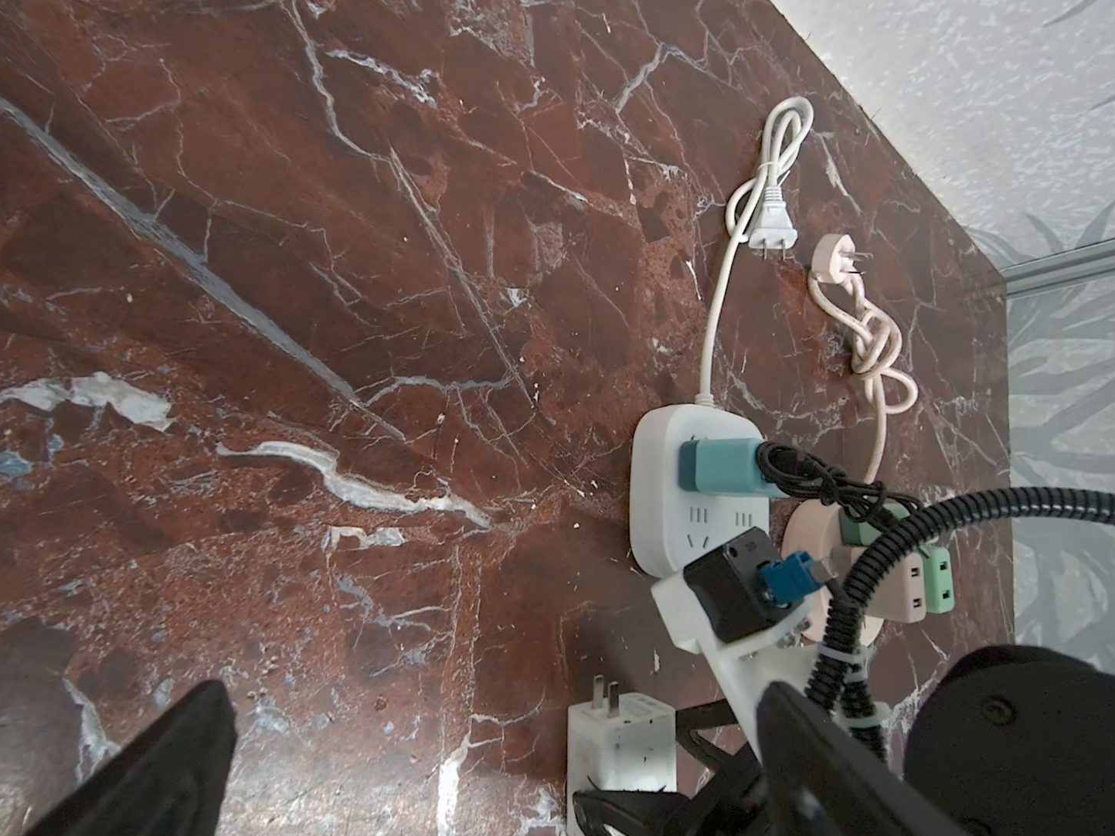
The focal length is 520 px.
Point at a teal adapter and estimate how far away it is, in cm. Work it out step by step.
Pixel: (722, 467)
Edges: (731, 495), (733, 438)
Size in pixels = sqrt((733 - 731)^2 + (495 - 438)^2) = 57 px
Physical size: about 2.7 cm
Depth = focal length * physical size / size in pixels = 520 * 2.7 / 57 = 24.6 cm
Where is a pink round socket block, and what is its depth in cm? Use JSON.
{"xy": [814, 534], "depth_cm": 37.3}
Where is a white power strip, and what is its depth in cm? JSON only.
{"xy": [655, 519], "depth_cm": 29.1}
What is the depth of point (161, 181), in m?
0.20
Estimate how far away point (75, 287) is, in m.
0.19
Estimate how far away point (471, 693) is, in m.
0.25
